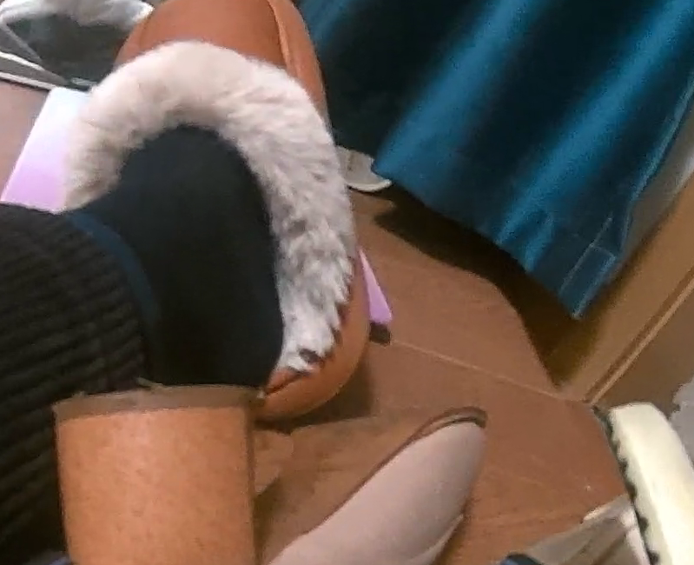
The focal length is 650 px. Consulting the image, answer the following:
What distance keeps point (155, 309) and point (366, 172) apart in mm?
484

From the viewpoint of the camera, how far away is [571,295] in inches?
17.69

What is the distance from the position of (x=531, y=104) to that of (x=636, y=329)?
0.198 m

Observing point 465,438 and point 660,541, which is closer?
point 660,541

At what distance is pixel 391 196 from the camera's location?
657 mm

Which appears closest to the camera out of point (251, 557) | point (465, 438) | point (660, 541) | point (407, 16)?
point (660, 541)

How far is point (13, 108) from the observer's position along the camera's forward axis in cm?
46.5

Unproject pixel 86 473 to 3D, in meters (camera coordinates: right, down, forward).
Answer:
(-0.056, 0.040, 0.127)

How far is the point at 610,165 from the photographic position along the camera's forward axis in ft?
1.571

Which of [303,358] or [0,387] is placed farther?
[303,358]

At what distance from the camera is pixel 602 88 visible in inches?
19.17

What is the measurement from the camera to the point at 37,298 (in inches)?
5.93

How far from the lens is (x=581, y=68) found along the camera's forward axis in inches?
19.36

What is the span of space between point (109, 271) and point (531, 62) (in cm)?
42.2

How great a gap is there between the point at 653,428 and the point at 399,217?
496 mm

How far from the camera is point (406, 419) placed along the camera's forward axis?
22.8 centimetres

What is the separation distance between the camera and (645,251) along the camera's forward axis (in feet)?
1.560

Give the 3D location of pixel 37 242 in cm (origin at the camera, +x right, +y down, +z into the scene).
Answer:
(-8.5, -1.4, 16.5)

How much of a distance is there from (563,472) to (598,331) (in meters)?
0.144

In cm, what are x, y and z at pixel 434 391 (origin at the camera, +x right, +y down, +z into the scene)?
(5.6, 6.8, 40.1)

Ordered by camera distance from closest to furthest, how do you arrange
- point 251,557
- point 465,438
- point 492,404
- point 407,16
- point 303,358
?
1. point 251,557
2. point 465,438
3. point 303,358
4. point 492,404
5. point 407,16

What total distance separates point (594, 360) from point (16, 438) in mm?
455

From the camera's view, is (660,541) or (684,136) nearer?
(660,541)
